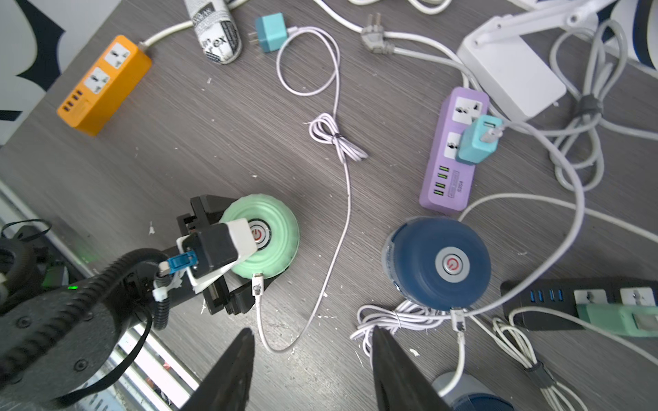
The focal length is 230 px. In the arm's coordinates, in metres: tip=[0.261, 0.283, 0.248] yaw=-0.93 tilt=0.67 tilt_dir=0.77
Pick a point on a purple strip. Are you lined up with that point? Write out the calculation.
Purple strip: pixel (450, 152)
Spot straight below the gripper: (335, 280)
Offset right in the picture: about 0.155 m
Offset up in the picture: about 0.158 m
Picture right, in the arm's axes = (cos(yaw), sin(yaw)) = (cos(-0.93), sin(-0.93)) = (0.598, -0.802)
Picture up, in the arm's axes = (-sin(yaw), cos(yaw)) = (0.802, 0.598)
Move = offset right * picture right + offset up * picture up = 0.155 * (0.598, -0.802) + 0.158 * (0.802, 0.598) = (0.219, -0.030) m
Goal = tip + move = (0.261, 0.283) + (0.219, -0.030) = (0.480, 0.253) m
Length of the move = sqrt(0.219^2 + (-0.030)^2) = 0.221 m
Lined up (within 0.02 m)? 0.221 >= 0.02, so no
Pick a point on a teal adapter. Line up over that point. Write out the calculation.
Teal adapter: pixel (479, 140)
Spot straight below the gripper: (335, 280)
Offset right in the picture: about 0.167 m
Offset up in the picture: about 0.151 m
Picture right, in the arm's axes = (cos(yaw), sin(yaw)) = (cos(-0.93), sin(-0.93)) = (0.598, -0.802)
Picture up, in the arm's axes = (-sin(yaw), cos(yaw)) = (0.802, 0.598)
Move = offset right * picture right + offset up * picture up = 0.167 * (0.598, -0.802) + 0.151 * (0.802, 0.598) = (0.221, -0.044) m
Goal = tip + move = (0.261, 0.283) + (0.221, -0.044) = (0.482, 0.239) m
Length of the move = sqrt(0.221^2 + (-0.044)^2) = 0.225 m
Lined up before moving (within 0.02 m)? 0.225 >= 0.02, so no
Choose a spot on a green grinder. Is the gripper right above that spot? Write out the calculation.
Green grinder: pixel (278, 220)
Spot straight below the gripper: (335, 280)
Offset right in the picture: about -0.053 m
Offset up in the picture: about 0.064 m
Picture right, in the arm's axes = (cos(yaw), sin(yaw)) = (cos(-0.93), sin(-0.93)) = (0.598, -0.802)
Picture up, in the arm's axes = (-sin(yaw), cos(yaw)) = (0.802, 0.598)
Move = offset right * picture right + offset up * picture up = -0.053 * (0.598, -0.802) + 0.064 * (0.802, 0.598) = (0.020, 0.081) m
Goal = tip + move = (0.261, 0.283) + (0.020, 0.081) = (0.281, 0.364) m
Length of the move = sqrt(0.020^2 + 0.081^2) = 0.083 m
Lined up (within 0.02 m)? 0.083 >= 0.02, so no
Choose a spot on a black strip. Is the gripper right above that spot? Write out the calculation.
Black strip: pixel (569, 302)
Spot straight below the gripper: (335, 280)
Offset right in the picture: about 0.274 m
Offset up in the picture: about -0.017 m
Picture right, in the arm's axes = (cos(yaw), sin(yaw)) = (cos(-0.93), sin(-0.93)) = (0.598, -0.802)
Picture up, in the arm's axes = (-sin(yaw), cos(yaw)) = (0.802, 0.598)
Move = offset right * picture right + offset up * picture up = 0.274 * (0.598, -0.802) + (-0.017) * (0.802, 0.598) = (0.150, -0.230) m
Goal = tip + move = (0.261, 0.283) + (0.150, -0.230) = (0.411, 0.053) m
Length of the move = sqrt(0.150^2 + (-0.230)^2) = 0.275 m
Lined up (within 0.02 m)? 0.275 >= 0.02, so no
